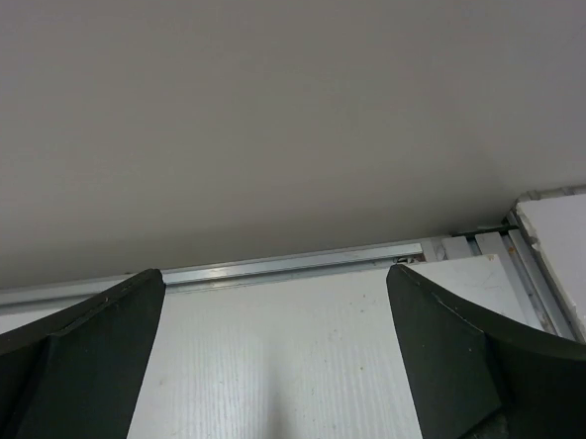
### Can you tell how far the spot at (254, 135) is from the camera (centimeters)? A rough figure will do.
Depth: 25 cm.

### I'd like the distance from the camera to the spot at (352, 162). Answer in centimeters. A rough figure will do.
Roughly 28 cm from the viewpoint.

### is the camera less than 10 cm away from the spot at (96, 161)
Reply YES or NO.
NO

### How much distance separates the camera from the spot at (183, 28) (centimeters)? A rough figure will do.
I'd say 19 cm.

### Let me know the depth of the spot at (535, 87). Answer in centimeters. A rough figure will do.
I'd say 24 cm.

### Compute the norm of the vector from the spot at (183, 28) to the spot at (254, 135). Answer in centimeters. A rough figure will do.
Around 8 cm, point to point.

